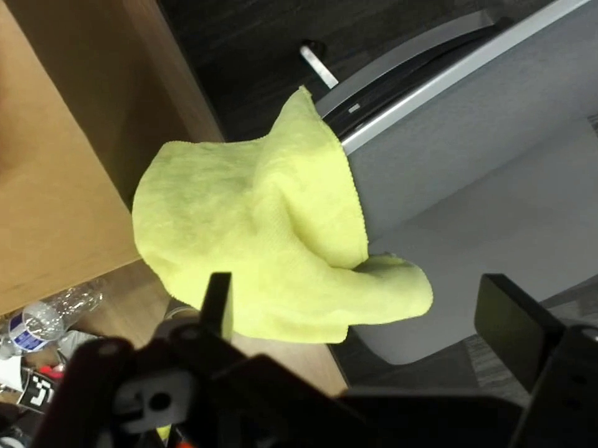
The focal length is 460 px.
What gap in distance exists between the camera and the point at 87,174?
0.327 m

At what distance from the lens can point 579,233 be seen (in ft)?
2.783

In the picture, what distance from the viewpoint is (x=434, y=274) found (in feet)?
2.880

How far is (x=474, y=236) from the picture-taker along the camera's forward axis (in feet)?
2.788

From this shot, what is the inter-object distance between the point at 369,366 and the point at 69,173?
4.960 ft

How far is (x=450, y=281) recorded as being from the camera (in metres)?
0.884

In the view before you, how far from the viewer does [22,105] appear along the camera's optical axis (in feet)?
1.003

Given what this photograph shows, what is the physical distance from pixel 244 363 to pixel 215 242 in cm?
15.9

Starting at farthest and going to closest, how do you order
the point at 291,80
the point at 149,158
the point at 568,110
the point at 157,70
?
the point at 291,80 > the point at 157,70 > the point at 149,158 > the point at 568,110

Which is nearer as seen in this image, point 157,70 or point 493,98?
point 493,98

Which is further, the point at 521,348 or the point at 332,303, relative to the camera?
the point at 332,303

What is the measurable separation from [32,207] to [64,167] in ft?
0.143

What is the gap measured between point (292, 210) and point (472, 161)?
0.101m

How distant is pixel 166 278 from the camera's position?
0.885 feet

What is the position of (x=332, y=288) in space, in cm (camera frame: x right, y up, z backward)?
(1.8, -3.5, -25.2)

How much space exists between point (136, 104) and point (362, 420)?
1.388 feet

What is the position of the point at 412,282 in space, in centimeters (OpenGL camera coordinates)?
(7.1, -3.7, -29.3)

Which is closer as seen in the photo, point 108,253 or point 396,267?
point 396,267

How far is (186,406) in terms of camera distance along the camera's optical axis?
0.114 m

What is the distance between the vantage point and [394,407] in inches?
3.66

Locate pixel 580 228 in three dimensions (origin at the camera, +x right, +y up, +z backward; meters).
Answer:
(0.498, -0.008, -0.844)

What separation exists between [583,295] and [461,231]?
3.272 feet

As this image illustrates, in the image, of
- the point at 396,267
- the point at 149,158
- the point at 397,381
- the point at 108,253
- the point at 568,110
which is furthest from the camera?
the point at 397,381
